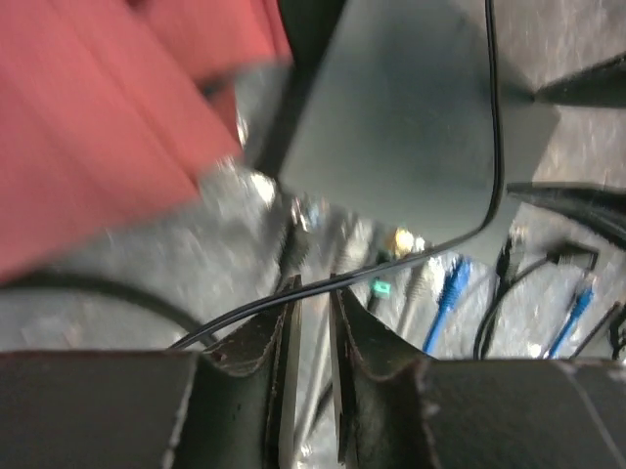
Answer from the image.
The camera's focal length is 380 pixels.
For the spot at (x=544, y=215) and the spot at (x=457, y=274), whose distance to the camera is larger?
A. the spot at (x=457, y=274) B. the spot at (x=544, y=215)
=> B. the spot at (x=544, y=215)
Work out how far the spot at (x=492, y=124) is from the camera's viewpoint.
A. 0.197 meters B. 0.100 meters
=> A. 0.197 meters
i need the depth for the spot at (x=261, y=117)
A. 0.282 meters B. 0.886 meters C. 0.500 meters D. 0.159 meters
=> D. 0.159 meters
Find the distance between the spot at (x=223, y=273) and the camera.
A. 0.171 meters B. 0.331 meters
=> A. 0.171 meters
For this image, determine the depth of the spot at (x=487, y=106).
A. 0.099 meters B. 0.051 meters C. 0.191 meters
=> C. 0.191 meters
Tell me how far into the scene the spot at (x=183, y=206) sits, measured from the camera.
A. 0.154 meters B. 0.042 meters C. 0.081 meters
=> A. 0.154 meters
